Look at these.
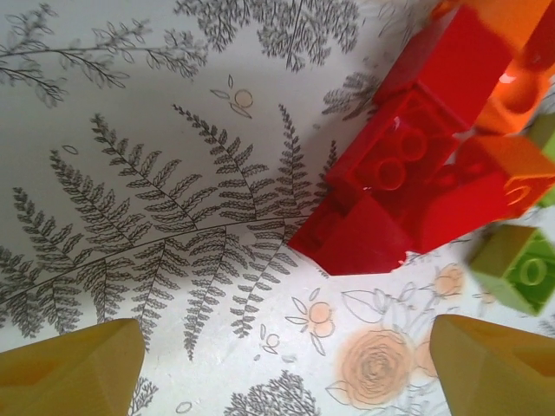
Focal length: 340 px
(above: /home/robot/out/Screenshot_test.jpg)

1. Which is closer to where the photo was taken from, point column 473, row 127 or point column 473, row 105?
point column 473, row 105
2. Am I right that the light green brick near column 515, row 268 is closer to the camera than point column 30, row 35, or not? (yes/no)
no
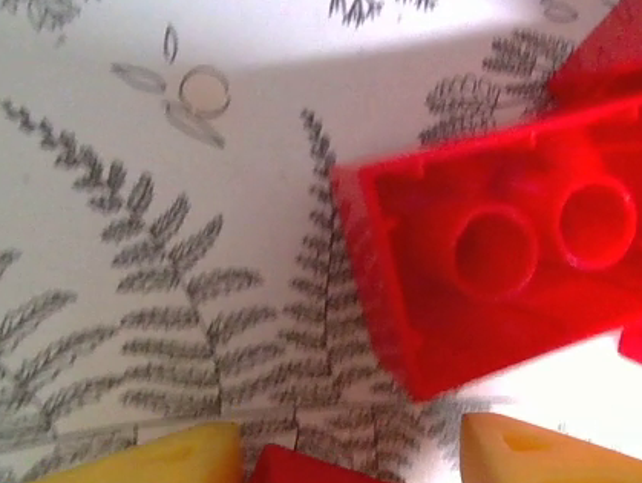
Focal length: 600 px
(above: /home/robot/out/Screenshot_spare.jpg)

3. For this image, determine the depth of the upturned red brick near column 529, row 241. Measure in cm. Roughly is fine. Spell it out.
eight centimetres
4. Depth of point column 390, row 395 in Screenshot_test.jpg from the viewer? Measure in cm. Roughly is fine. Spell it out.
seventeen centimetres
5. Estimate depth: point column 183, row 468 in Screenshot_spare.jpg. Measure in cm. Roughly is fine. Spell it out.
eight centimetres
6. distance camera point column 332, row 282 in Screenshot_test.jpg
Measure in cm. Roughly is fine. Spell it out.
sixteen centimetres
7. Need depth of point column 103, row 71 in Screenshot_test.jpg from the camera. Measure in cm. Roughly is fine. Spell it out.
twelve centimetres
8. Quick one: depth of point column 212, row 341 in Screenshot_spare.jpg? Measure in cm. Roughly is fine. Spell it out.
nine centimetres
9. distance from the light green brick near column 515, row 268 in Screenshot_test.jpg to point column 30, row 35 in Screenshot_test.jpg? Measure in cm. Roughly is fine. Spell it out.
twenty-two centimetres
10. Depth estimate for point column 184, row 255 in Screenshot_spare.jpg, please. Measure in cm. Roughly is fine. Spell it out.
nine centimetres
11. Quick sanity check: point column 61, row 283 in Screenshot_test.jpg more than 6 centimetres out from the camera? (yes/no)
yes
